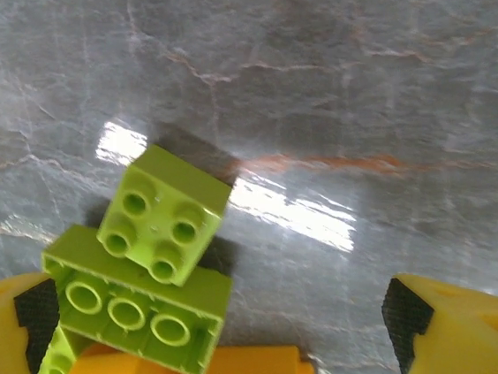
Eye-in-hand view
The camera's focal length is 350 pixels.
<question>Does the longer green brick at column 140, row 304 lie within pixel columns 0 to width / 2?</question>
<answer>yes</answer>
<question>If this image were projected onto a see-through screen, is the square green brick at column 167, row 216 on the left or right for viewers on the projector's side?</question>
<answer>left</answer>
